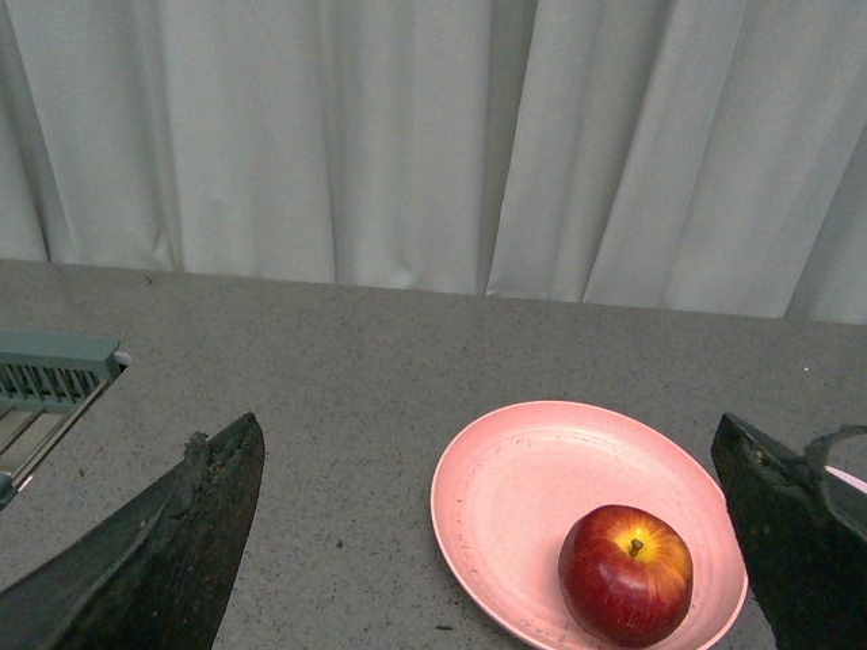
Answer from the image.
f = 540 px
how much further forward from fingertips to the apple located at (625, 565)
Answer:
120 millimeters
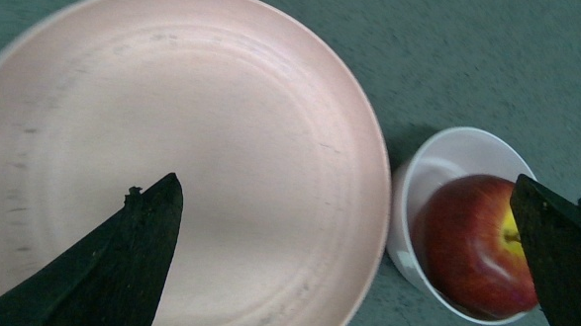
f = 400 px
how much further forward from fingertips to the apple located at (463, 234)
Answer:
77 millimeters
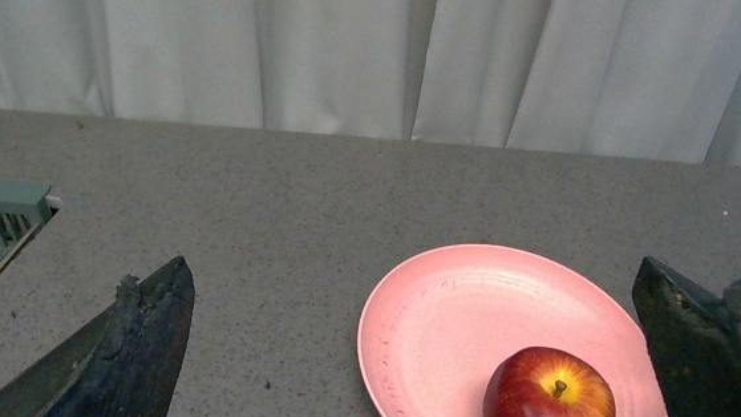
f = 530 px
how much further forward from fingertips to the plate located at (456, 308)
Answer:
260 millimeters
